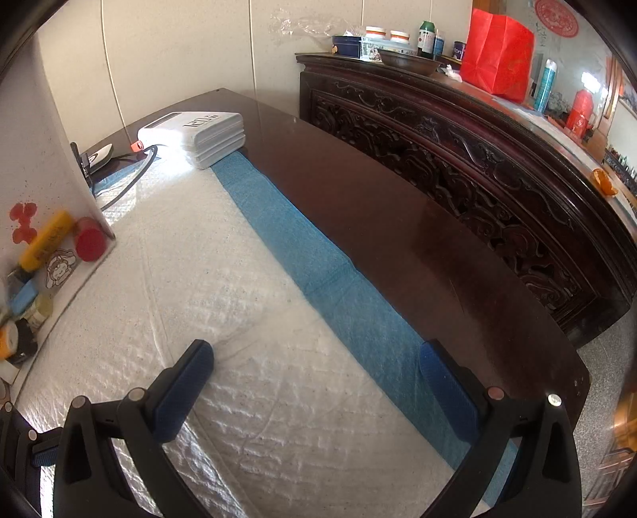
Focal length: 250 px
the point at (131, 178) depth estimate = 21.4 cm
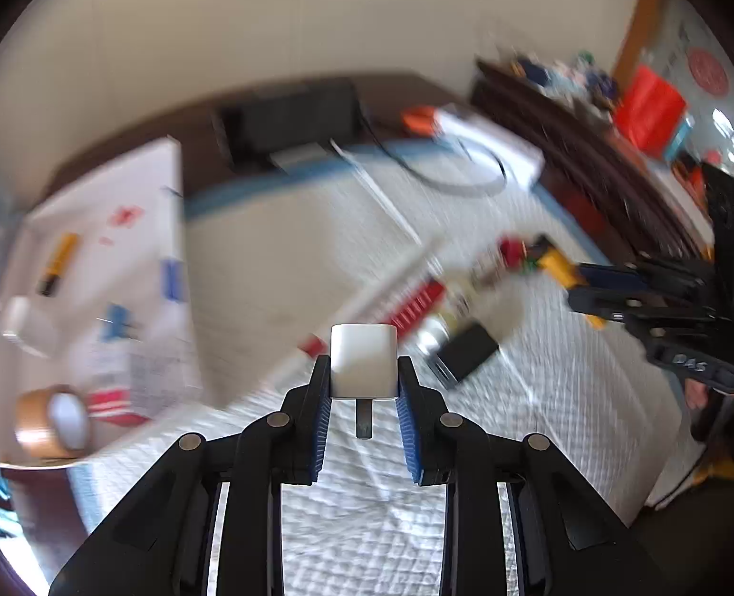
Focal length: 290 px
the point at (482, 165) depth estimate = 33.1 cm
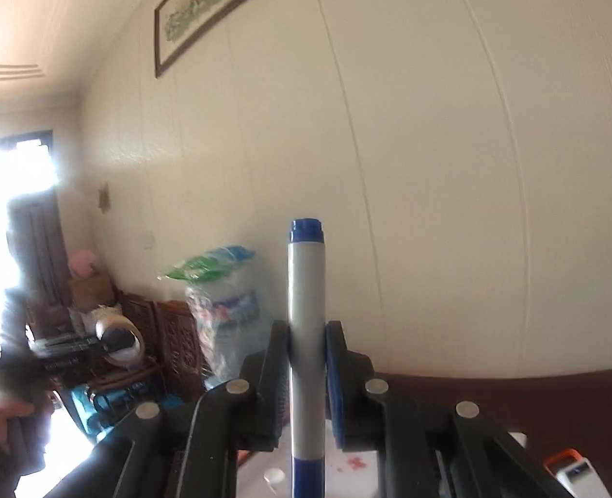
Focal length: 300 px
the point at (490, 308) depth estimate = 60.9 cm
